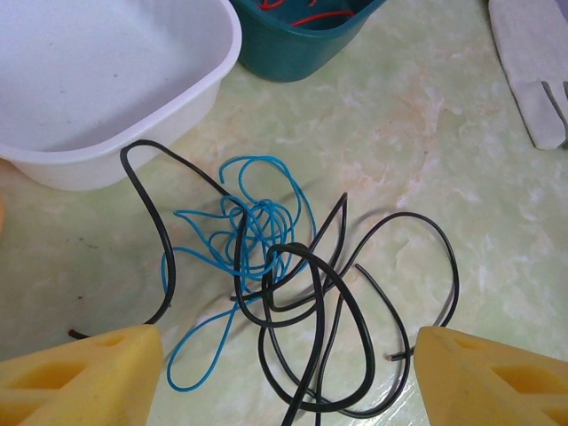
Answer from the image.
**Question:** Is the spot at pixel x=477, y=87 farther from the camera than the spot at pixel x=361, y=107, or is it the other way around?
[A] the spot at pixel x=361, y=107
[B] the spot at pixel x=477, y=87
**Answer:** B

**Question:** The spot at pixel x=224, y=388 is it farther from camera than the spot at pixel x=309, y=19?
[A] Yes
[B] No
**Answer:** B

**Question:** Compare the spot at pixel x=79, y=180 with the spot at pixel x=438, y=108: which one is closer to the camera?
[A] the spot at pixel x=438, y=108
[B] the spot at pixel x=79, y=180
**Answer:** B

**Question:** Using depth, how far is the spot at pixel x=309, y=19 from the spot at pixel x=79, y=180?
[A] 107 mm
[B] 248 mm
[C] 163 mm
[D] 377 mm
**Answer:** B

